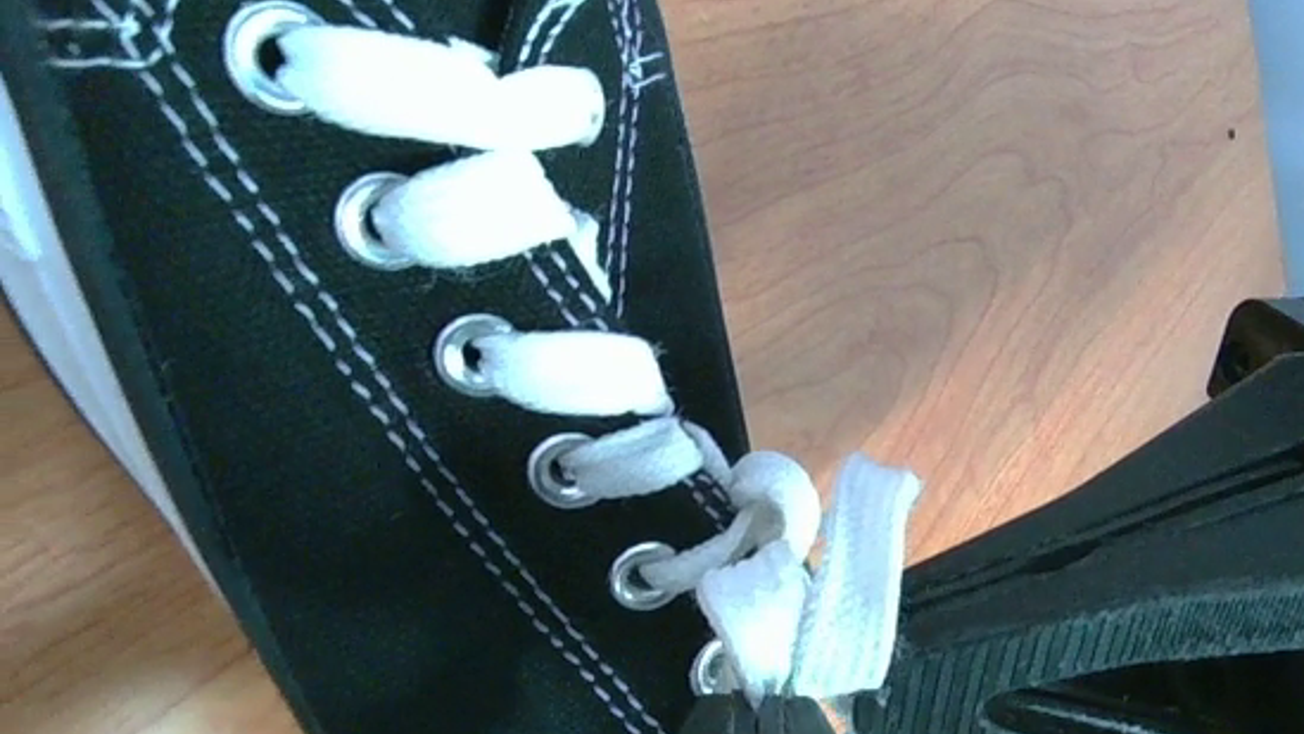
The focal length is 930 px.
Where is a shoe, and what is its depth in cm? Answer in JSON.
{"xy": [357, 252], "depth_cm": 9.1}
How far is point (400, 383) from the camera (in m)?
0.10
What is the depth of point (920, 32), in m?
0.24
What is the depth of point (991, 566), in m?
0.12
